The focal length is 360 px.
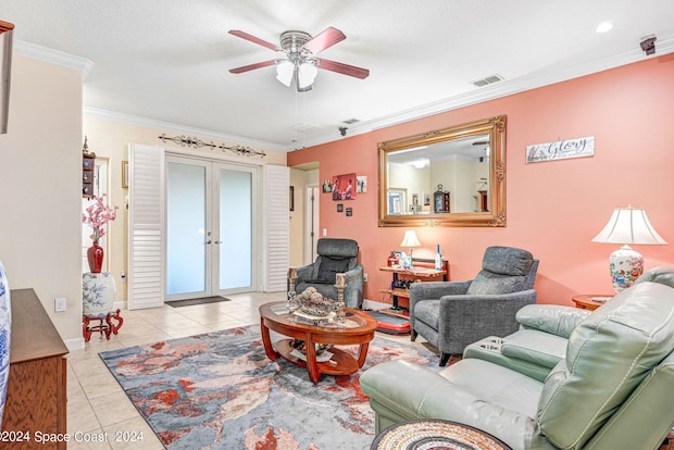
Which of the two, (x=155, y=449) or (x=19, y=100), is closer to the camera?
(x=155, y=449)

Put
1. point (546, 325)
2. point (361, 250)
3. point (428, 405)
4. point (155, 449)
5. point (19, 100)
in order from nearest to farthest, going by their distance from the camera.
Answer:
1. point (428, 405)
2. point (155, 449)
3. point (546, 325)
4. point (19, 100)
5. point (361, 250)

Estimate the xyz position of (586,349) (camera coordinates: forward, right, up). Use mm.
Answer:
(917, 640, -319)

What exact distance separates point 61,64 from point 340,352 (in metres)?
3.51

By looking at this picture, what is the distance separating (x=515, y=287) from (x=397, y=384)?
2285mm

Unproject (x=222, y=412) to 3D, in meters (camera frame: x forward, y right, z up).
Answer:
(2.16, -0.69, -1.13)

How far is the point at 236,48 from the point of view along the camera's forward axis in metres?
3.00

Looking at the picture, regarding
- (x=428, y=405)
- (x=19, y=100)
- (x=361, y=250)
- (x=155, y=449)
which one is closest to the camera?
(x=428, y=405)

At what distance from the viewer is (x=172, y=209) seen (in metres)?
5.42

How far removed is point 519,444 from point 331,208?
4.97 m

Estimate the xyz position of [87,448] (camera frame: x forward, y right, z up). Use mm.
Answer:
(1808, -1255, -1124)

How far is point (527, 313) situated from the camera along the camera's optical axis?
233 centimetres

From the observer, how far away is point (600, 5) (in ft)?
7.74

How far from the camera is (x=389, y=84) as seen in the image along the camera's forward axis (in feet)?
12.2

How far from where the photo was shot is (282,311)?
296 centimetres

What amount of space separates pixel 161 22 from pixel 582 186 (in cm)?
368

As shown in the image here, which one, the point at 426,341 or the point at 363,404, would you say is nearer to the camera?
the point at 363,404

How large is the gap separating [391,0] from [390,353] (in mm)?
2749

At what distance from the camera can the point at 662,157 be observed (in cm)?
277

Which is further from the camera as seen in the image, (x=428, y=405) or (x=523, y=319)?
(x=523, y=319)

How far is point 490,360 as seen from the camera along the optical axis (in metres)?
1.94

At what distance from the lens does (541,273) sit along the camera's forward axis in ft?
11.2

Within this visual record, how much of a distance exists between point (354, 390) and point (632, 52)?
11.2ft
